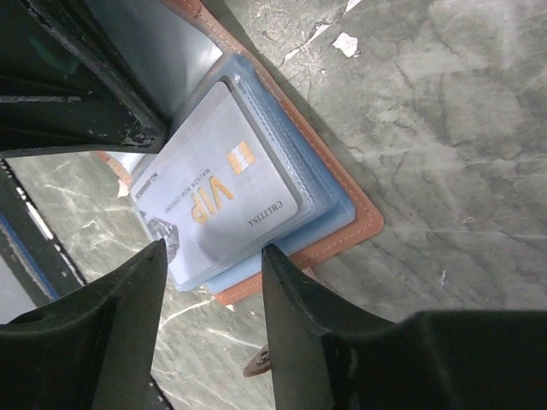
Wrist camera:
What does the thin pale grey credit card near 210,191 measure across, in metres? 0.055
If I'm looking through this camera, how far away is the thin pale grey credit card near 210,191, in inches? 5.8
